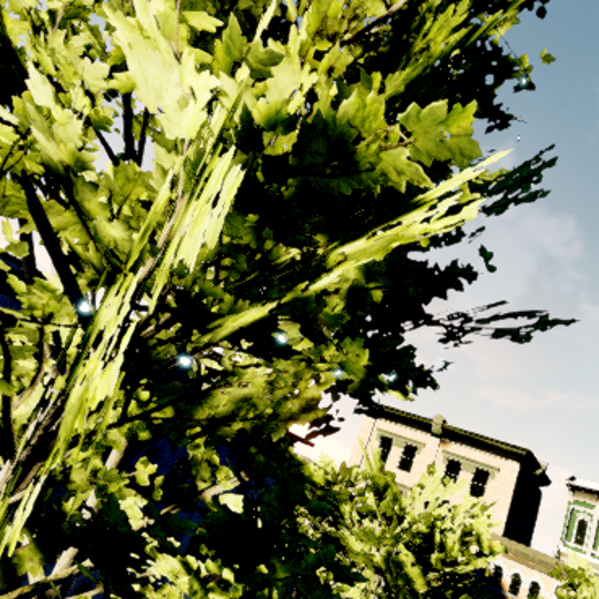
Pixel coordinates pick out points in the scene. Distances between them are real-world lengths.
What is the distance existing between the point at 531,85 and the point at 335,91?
4.33 metres

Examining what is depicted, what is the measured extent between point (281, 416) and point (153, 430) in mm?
7667

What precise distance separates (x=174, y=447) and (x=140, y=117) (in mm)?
7374

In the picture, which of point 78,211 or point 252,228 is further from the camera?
point 78,211

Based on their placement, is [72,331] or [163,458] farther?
[163,458]

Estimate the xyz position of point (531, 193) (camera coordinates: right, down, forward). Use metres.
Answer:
(3.02, -1.37, 6.58)

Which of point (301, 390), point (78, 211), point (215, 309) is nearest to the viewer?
point (78, 211)

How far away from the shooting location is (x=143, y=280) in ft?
8.53

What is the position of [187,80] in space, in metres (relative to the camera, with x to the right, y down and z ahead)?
(-0.38, -0.75, 1.78)

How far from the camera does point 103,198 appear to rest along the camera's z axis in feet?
9.08

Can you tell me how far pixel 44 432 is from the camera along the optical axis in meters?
4.18

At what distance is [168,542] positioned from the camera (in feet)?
7.52

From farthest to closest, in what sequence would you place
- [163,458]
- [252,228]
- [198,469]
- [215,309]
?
[163,458]
[198,469]
[215,309]
[252,228]

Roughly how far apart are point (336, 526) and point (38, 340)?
1239 inches

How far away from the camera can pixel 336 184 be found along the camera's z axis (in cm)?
177

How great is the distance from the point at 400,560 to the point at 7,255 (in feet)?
130

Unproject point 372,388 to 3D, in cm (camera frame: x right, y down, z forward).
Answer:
(64, 77, 446)

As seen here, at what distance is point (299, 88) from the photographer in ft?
9.50

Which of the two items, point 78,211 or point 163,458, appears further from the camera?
point 163,458

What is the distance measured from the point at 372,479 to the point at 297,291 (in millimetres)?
11429

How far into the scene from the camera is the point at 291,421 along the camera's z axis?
444 cm

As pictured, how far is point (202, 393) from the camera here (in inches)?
155

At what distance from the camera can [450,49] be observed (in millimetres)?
3537
